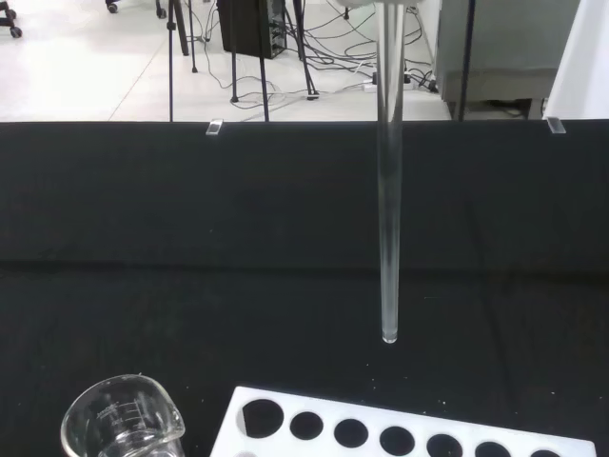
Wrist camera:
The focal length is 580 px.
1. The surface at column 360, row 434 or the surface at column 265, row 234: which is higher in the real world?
surface at column 360, row 434
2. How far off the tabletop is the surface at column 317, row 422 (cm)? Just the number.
8.4
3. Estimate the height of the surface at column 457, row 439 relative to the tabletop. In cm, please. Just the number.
9.0
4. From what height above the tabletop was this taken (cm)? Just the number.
41.7
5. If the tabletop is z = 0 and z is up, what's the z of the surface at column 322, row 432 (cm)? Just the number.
8.9
